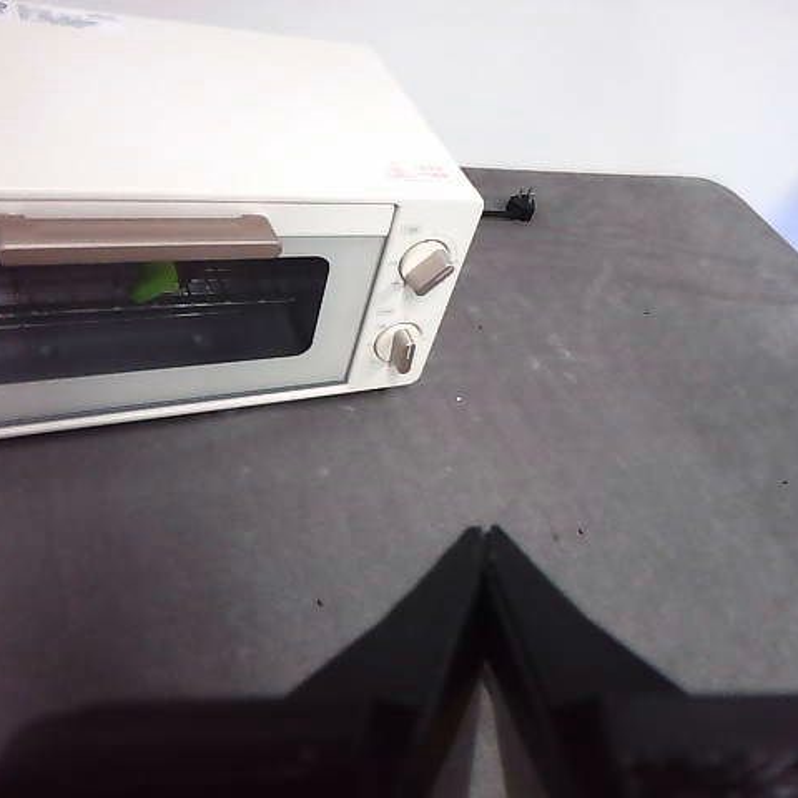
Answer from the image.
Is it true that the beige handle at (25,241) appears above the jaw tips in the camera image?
yes
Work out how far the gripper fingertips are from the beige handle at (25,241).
approximately 13.0 in
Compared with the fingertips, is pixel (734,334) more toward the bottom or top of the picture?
top
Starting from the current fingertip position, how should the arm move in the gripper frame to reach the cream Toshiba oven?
left by 6.1 in, up by 0.8 in, forward by 12.2 in
